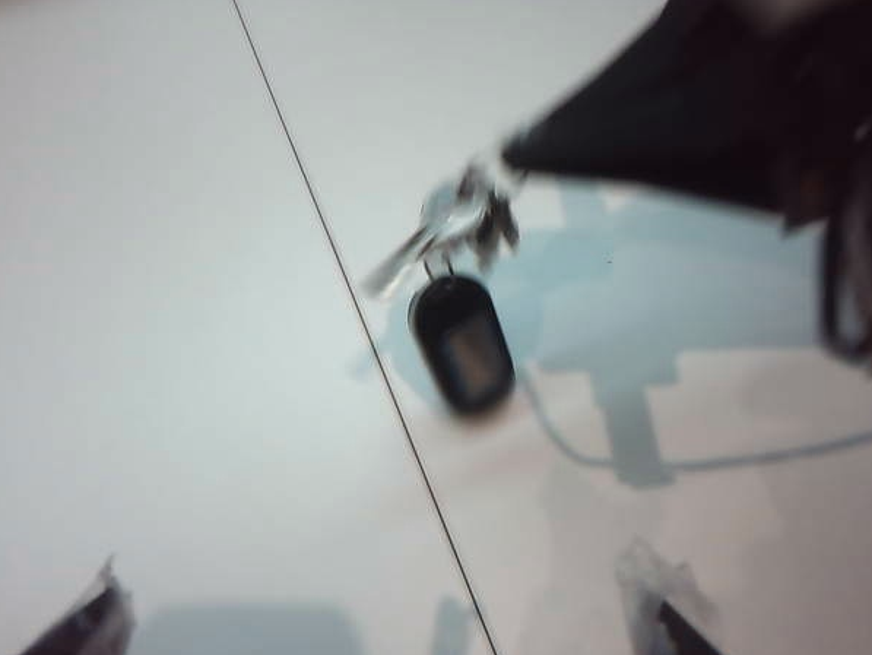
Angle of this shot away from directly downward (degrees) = 28
